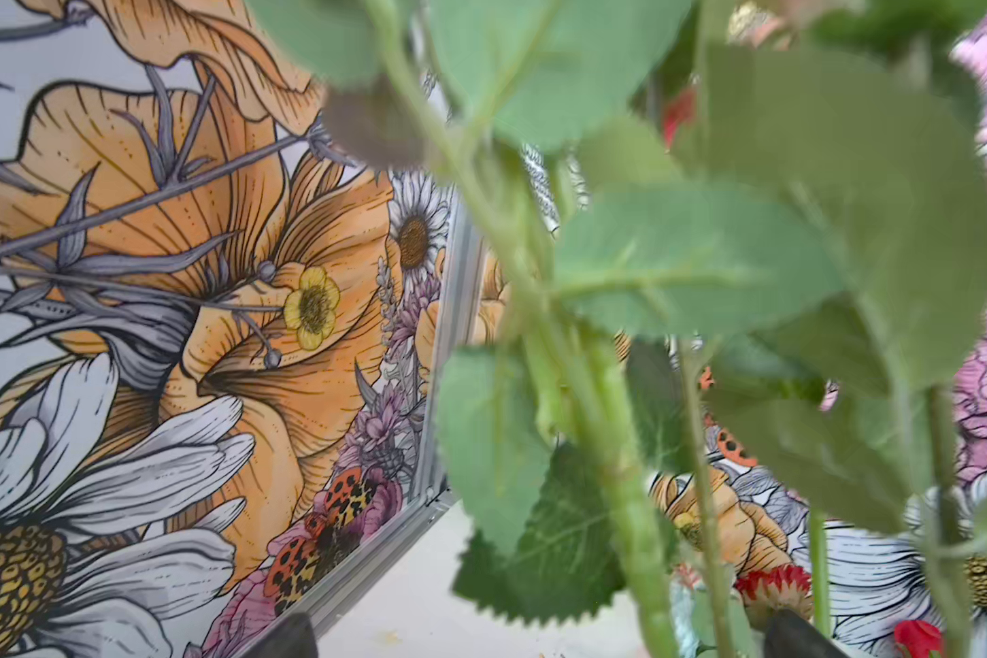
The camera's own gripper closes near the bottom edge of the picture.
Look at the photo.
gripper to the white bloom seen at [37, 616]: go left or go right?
Left for the white bloom seen at [37, 616].
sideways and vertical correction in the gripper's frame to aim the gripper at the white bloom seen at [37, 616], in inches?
You'd move 11.0 inches left and 5.3 inches down.
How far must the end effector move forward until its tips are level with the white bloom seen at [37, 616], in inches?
Around 4.2 inches forward.
